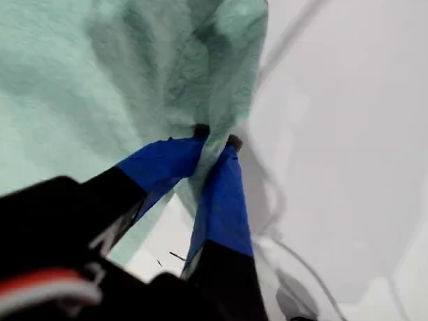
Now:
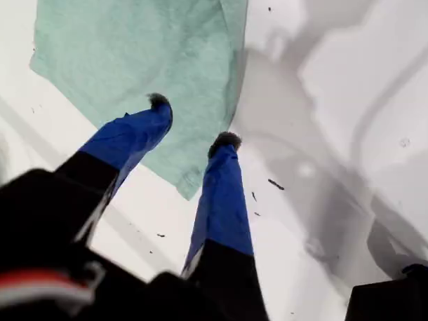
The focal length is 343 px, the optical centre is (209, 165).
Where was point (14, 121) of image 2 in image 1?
out of view
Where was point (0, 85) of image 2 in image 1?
out of view
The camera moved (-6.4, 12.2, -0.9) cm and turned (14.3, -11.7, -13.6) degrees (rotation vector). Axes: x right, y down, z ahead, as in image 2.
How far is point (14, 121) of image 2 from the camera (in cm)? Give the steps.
Match in image 1: out of view, so can't triangulate
Depth by eye ≈ 46.5 cm
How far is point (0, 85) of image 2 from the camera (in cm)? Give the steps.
Match in image 1: out of view, so can't triangulate
Depth by eye ≈ 46.3 cm
